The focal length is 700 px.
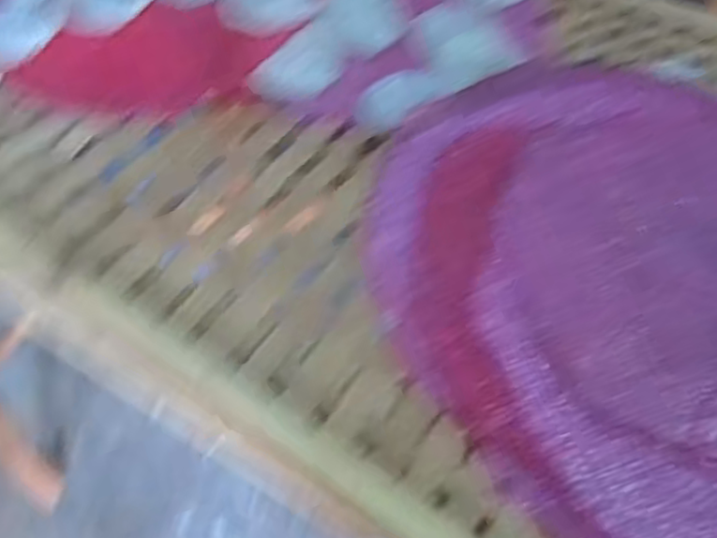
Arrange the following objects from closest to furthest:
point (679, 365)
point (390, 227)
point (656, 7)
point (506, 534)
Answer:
point (506, 534), point (679, 365), point (390, 227), point (656, 7)

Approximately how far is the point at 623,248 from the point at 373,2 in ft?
1.040

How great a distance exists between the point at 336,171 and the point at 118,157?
6.57 inches

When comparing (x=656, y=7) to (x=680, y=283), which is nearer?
(x=680, y=283)

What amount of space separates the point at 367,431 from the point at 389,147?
0.231 m

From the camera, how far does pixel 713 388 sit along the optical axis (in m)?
0.442

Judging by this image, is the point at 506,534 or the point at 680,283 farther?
the point at 680,283

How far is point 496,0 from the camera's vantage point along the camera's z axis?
2.245 feet

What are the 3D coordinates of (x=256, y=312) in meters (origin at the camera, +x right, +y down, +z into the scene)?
(-0.068, 0.029, 0.460)

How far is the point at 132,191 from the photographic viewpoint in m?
0.490

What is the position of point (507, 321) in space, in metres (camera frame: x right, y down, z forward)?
(0.093, 0.033, 0.457)

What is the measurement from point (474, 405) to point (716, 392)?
0.142 meters

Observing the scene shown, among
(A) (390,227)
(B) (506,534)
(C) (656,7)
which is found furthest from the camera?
(C) (656,7)

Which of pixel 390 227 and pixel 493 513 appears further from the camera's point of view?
pixel 390 227

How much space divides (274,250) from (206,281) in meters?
0.055

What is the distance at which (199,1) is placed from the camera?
60.6cm

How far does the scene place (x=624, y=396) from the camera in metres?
0.435

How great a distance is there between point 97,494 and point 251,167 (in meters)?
0.958

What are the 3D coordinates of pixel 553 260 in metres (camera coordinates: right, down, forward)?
(0.130, -0.007, 0.486)

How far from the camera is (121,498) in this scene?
1259 mm

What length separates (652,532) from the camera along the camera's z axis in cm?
39.3

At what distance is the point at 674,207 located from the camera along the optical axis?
1.721ft

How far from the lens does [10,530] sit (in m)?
1.230
